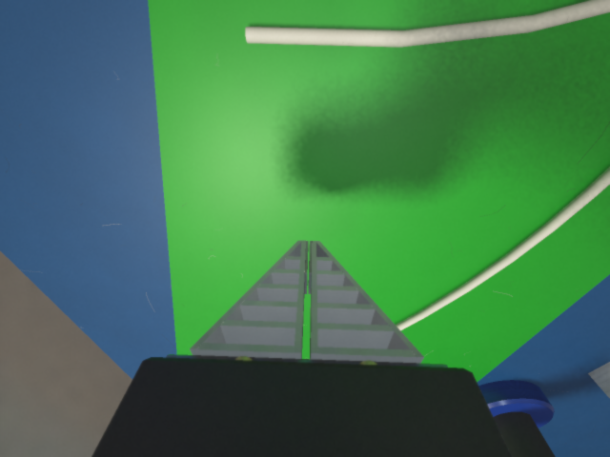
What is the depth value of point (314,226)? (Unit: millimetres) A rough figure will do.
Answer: 177 mm
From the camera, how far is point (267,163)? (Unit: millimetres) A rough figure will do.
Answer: 154 mm
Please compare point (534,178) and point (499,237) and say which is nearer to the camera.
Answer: point (534,178)
